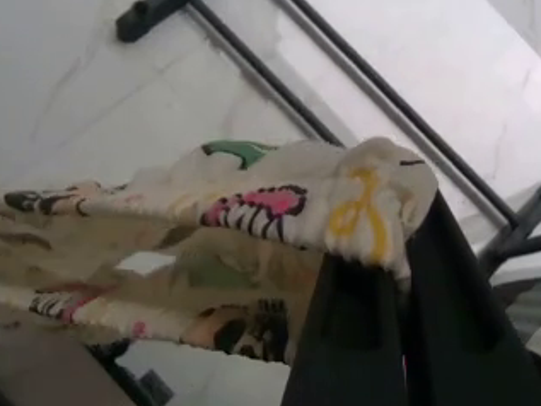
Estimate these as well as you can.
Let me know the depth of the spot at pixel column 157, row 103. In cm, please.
96.5 cm
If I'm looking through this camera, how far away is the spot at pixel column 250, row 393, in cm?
87.9 cm
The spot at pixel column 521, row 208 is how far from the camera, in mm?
970 mm
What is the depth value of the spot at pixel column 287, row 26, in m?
1.018 m
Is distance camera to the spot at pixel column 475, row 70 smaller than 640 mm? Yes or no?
no
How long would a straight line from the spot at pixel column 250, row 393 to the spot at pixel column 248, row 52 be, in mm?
570 mm
